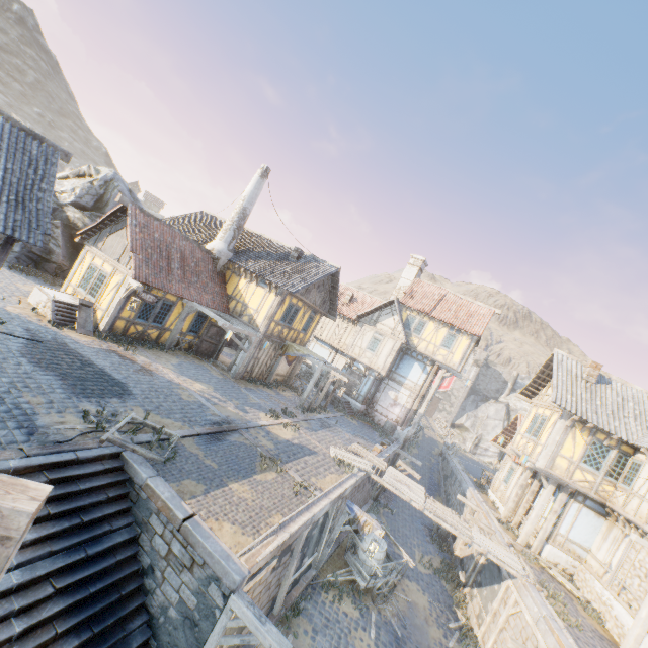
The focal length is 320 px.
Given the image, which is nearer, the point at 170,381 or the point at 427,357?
the point at 170,381

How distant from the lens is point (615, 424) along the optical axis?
15148mm

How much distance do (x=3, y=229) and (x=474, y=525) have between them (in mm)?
21006

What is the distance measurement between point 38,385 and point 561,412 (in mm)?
20805

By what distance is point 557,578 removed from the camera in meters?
14.3

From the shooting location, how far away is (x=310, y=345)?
103 feet

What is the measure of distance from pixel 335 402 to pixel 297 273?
1112 cm

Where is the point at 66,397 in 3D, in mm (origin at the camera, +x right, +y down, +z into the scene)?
(-6934, 1975, 8719)

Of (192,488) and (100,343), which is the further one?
(100,343)

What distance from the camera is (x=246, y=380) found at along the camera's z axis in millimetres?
19406

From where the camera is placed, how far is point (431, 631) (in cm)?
1240

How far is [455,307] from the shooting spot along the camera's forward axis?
2667 cm

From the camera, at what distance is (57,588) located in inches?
222

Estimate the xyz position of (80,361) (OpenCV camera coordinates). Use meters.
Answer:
(-8.27, 1.29, 11.01)

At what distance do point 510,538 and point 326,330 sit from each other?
19.8m

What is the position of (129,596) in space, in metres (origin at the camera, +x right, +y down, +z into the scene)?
(-4.00, 5.60, 6.65)

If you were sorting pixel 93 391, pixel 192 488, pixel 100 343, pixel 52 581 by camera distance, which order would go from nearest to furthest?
pixel 52 581, pixel 192 488, pixel 93 391, pixel 100 343

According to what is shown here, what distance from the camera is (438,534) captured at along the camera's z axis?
20.1 meters

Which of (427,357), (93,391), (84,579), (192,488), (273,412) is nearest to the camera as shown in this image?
(84,579)

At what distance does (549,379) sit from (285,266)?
16.9m

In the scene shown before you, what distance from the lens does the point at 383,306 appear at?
89.2ft

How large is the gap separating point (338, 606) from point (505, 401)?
55.3m

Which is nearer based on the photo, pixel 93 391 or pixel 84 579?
pixel 84 579
